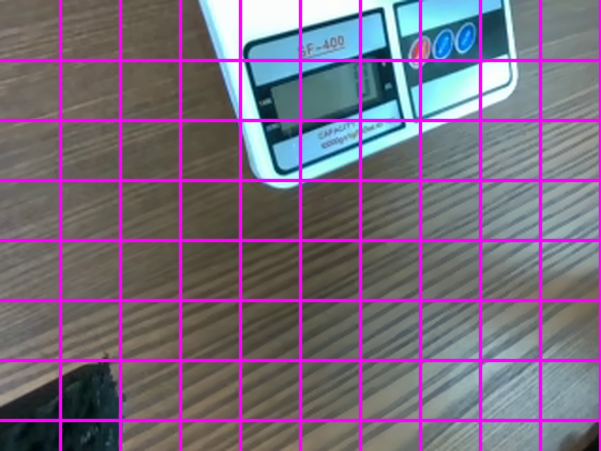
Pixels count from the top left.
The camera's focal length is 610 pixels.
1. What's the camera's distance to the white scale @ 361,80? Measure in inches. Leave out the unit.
10.3
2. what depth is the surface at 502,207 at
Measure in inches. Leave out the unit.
13.1
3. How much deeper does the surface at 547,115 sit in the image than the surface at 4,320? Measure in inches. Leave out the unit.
3.9
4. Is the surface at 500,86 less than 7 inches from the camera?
No
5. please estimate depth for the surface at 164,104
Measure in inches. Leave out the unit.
9.8
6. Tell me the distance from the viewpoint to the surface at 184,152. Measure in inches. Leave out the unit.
10.1
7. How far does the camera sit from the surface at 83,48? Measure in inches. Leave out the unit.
9.3
